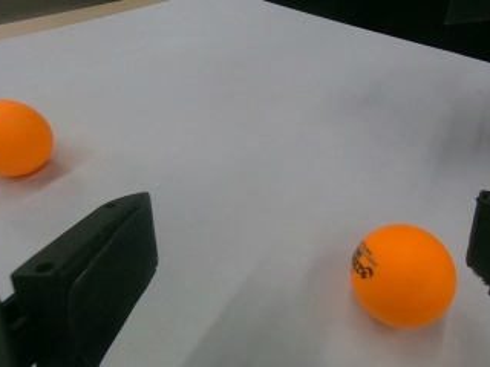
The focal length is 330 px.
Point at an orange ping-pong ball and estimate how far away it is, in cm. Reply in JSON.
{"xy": [405, 274], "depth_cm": 11.8}
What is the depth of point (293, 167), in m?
0.21
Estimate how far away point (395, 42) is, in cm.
39.0
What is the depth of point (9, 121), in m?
0.16
